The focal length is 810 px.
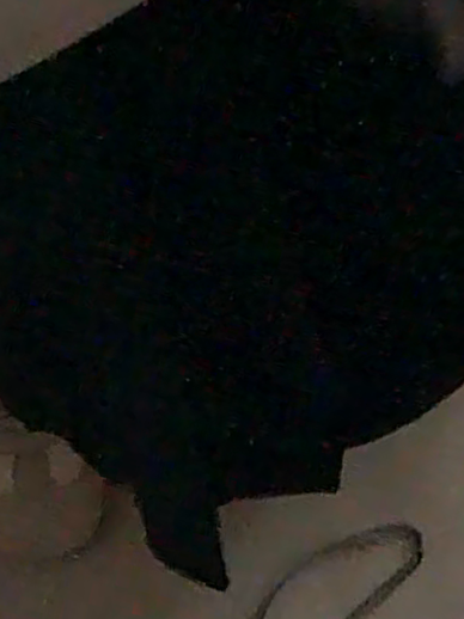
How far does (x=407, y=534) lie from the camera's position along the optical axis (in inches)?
21.84

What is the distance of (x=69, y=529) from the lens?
20.80 inches

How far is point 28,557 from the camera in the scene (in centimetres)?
52.4

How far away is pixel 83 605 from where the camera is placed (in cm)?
51.2

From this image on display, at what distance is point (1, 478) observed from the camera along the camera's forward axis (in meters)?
0.530

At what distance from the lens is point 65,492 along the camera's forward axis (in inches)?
20.96

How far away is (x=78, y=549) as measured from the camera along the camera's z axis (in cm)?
52.6

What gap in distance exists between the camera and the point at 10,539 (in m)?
0.525

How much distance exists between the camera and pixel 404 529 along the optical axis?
561mm
